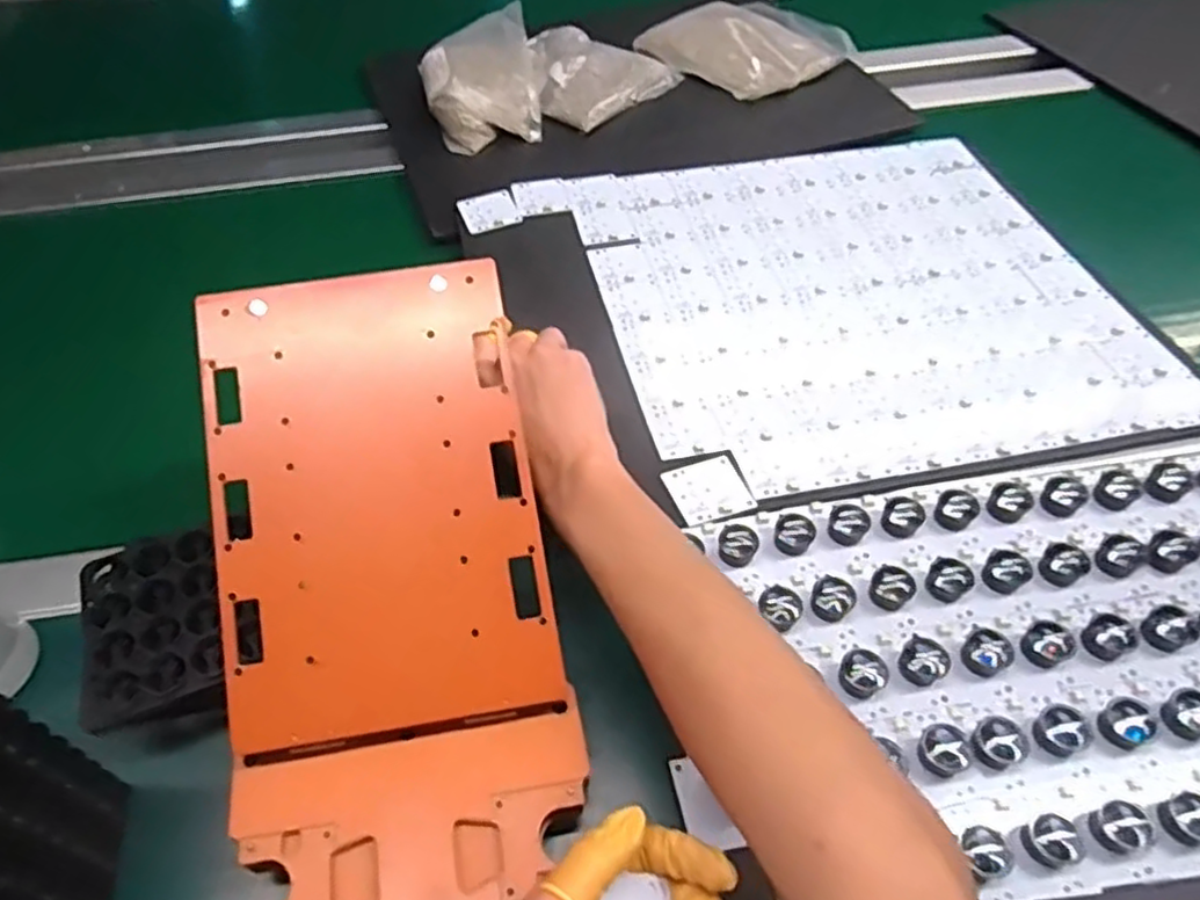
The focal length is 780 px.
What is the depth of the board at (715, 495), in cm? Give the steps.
Opposite edges: (673, 501), (743, 480)
Actual span ≈ 4.7 cm
Span in the image = √((743 - 673)² + (501 - 480)²) = 73 px
Distance = focal length × actual span / span in the image = 780 × 4.7 / 73 = 50.2 cm
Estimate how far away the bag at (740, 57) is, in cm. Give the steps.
Opposite edges: (634, 40), (847, 57)
Actual span ≈ 22.6 cm
Span in the image = √((847 - 634)² + (57 - 40)²) = 214 px
Distance = focal length × actual span / span in the image = 780 × 22.6 / 214 = 82.4 cm
